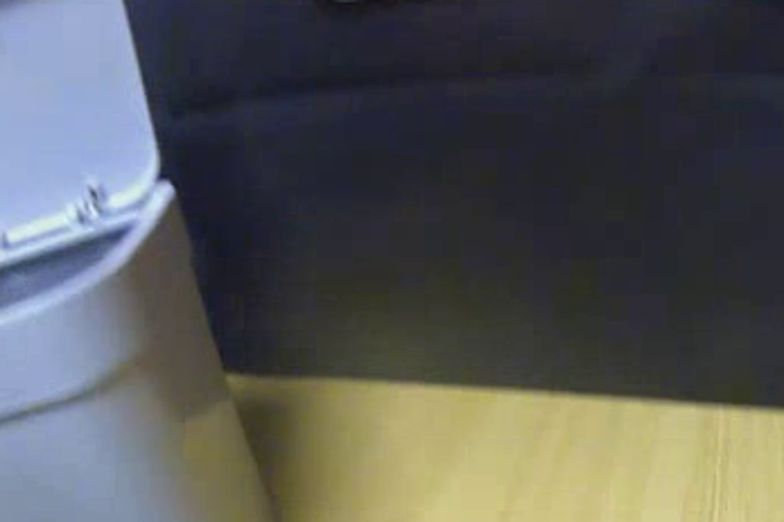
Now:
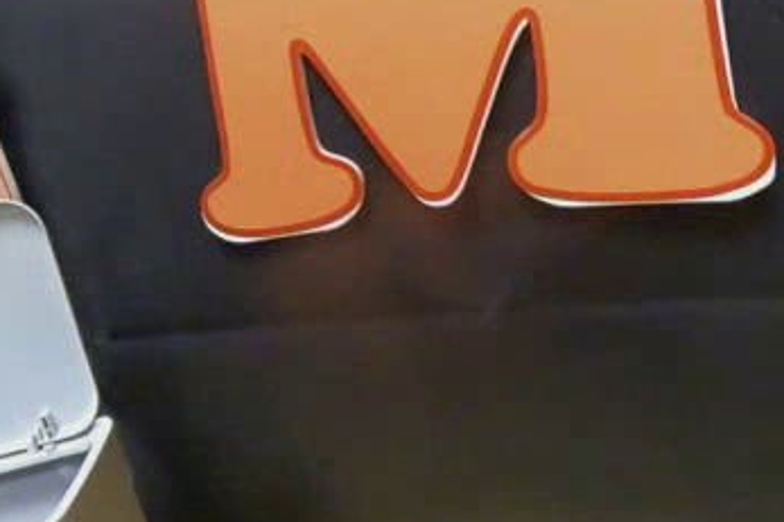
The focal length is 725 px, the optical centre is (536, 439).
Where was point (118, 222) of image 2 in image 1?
[192, 7]
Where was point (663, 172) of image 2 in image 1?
out of view
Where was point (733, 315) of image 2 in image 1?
out of view
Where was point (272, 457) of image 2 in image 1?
[346, 246]
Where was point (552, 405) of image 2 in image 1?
[674, 191]
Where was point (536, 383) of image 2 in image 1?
[660, 165]
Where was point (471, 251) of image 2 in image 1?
[605, 18]
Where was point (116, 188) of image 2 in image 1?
out of view
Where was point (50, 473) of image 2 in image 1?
[94, 249]
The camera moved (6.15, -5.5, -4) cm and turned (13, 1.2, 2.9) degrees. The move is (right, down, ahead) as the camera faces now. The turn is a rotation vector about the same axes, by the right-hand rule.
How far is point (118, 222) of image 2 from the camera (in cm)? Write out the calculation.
Same point in image 1: (192, 7)
Lens distortion: too large to triangulate
Depth by eye ≈ 45.0 cm
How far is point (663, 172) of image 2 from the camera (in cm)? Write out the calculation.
Same point in image 1: out of view, so can't triangulate
Depth by eye ≈ 39.1 cm
